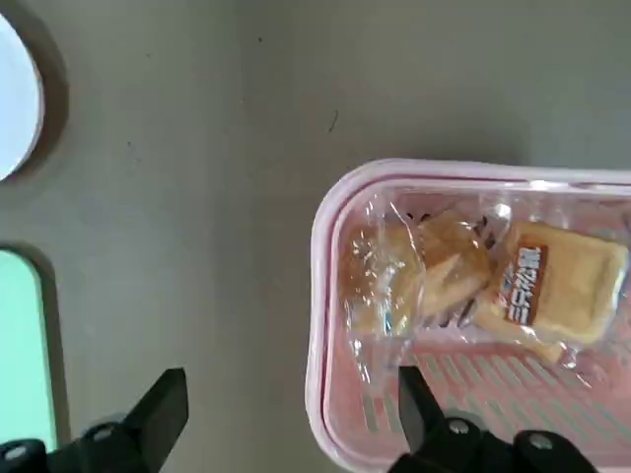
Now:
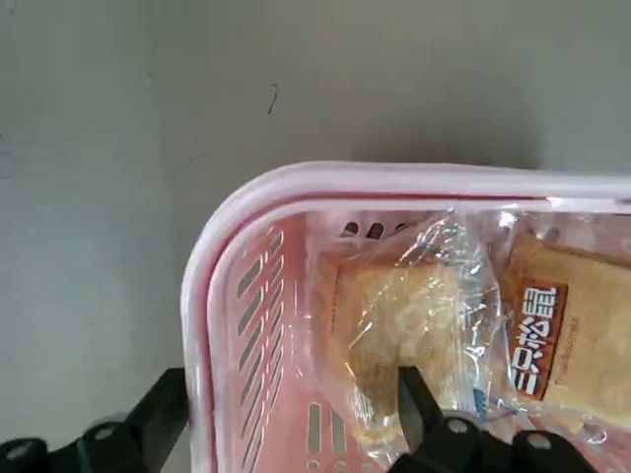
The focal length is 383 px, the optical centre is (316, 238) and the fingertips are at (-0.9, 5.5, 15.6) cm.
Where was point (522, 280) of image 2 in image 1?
[517, 244]
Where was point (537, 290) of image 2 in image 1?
[528, 249]
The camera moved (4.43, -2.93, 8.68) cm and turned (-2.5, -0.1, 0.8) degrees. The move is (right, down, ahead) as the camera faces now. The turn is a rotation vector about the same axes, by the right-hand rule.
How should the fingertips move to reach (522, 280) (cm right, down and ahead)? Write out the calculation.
Match in image 1: (517, 244)
Lens distortion: small
Corrected for the turn = (517, 244) rotated by (2.5, 0.1, -0.8) degrees = (518, 224)
Shift in y = 224 − 280 = -56 px
Pixels from centre = 224 − 238 = -14 px
Depth = (focal length × move down − pixels from centre × move ahead) / shift = (383 × (-2.93) − (-14) × 8.68) / (-56) = (-1122.19 − (-121.52)) / (-56) = -1000.67 / (-56) = 17.9 cm
Right of the camera = (x − centre x) × depth / focal length = (522 − 316) × 17.9 / 383 = 9.6 cm
Down from the camera = (y − centre y) × depth / focal length = (280 − 238) × 17.9 / 383 = 2.0 cm
From the fingertips = (right, down, depth) − fingertips = (9.6, 2.0, 17.9) − (-0.9, 5.5, 15.6) = (10.5, -3.5, 2.3) cm
If I closed now, would that point be between the fingertips? no
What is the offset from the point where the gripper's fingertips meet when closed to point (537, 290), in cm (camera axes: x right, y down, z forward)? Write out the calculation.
Match in image 1: (528, 249)
Lens distortion: small
Corrected for the turn = (528, 249) rotated by (2.5, 0.1, -0.8) degrees = (529, 229)
Shift in y = 229 − 290 = -61 px
Pixels from centre = 229 − 238 = -9 px
Depth = (focal length × move down − pixels from centre × move ahead) / shift = (383 × (-2.93) − (-9) × 8.68) / (-61) = (-1122.19 − (-78.12)) / (-61) = -1044.07 / (-61) = 17.1 cm
Right of the camera = (x − centre x) × depth / focal length = (537 − 316) × 17.1 / 383 = 9.9 cm
Down from the camera = (y − centre y) × depth / focal length = (290 − 238) × 17.1 / 383 = 2.3 cm
From the fingertips = (right, down, depth) − fingertips = (9.9, 2.3, 17.1) − (-0.9, 5.5, 15.6) = (10.8, -3.2, 1.5) cm
If I closed now, would that point be between the fingertips? no
